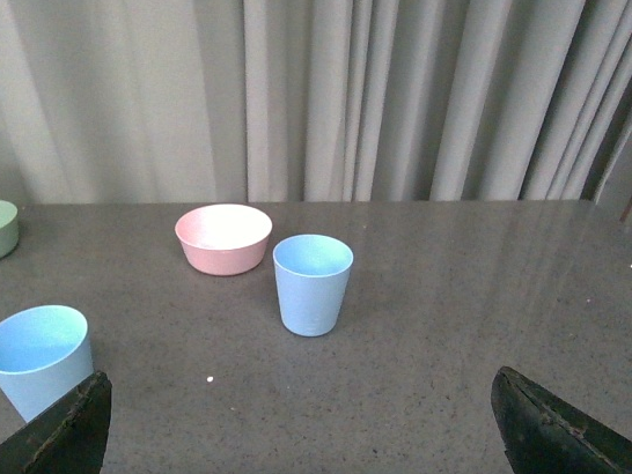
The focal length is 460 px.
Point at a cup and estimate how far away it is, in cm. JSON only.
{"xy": [311, 261], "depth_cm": 48.5}
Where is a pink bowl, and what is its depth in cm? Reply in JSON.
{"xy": [223, 237], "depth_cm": 63.1}
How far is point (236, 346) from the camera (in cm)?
45.9
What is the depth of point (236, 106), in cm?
66.6
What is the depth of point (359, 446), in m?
0.360
